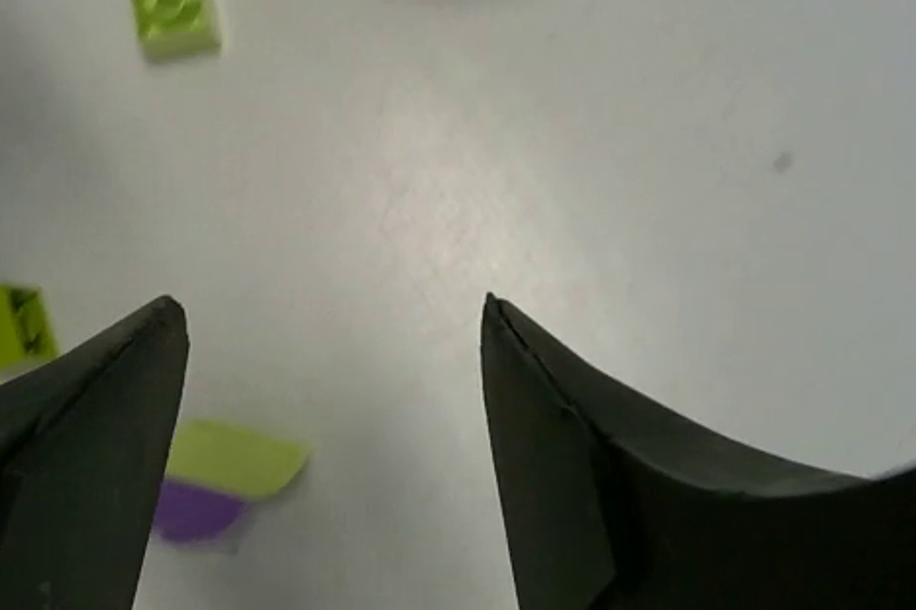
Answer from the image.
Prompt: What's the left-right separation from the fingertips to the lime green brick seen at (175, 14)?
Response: Left: 0.074 m

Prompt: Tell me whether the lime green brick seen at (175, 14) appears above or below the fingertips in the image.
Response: Above

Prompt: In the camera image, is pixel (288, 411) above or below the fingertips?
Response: Below

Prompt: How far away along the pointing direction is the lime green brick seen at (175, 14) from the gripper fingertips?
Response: 0.191 m

